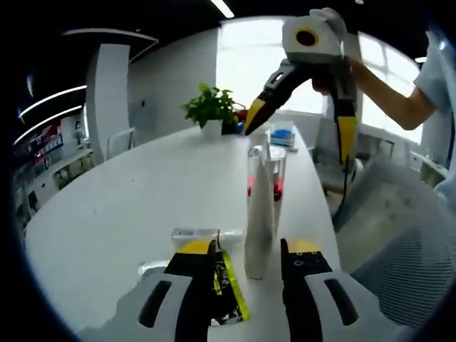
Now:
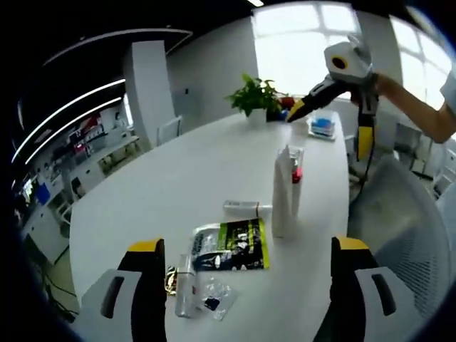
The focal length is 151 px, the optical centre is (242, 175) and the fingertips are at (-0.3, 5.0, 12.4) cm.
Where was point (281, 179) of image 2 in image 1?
[265, 188]
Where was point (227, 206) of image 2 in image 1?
[177, 236]
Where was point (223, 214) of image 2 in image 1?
[173, 247]
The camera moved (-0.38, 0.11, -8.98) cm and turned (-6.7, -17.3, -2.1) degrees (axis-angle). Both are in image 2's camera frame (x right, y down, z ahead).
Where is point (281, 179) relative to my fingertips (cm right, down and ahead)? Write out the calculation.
Same point in image 1: (265, 188)
Lens distortion: small
Without the rotation = (265, 188) rotated by (6.7, 17.3, 2.1) degrees = (315, 172)
Disparity in x = 315 - 281 = 34 px
Pixels from centre = 315 - 242 = 73 px
Depth = (focal length * move right - pixels from centre * move ahead) / disparity = (151 * (-0.38) - 73 * (-8.98)) / 34 = (-57.38 - (-655.54)) / 34 = 598.16 / 34 = 17.6 cm
Right of the camera = (x - centre x) * depth / focal length = (281 - 242) * 17.6 / 151 = 4.5 cm
Down from the camera = (y - centre y) * depth / focal length = (179 - 175) * 17.6 / 151 = 0.5 cm
From the fingertips = (right, down, depth) - fingertips = (4.5, 0.5, 17.6) - (-0.3, 5.0, 12.4) = (4.8, -4.5, 5.2) cm
Between the fingers? no
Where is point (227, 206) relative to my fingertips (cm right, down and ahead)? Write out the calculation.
Same point in image 1: (177, 236)
Lens distortion: too large to triangulate
Depth by eye ~ 34.2 cm
Right of the camera = (x - centre x) * depth / focal length = (227 - 242) * 34.2 / 151 = -3.4 cm
Down from the camera = (y - centre y) * depth / focal length = (206 - 175) * 34.2 / 151 = 7.0 cm
From the fingertips = (right, down, depth) - fingertips = (-3.4, 7.0, 34.2) - (-0.3, 5.0, 12.4) = (-3.1, 2.0, 21.8) cm
Between the fingers? no
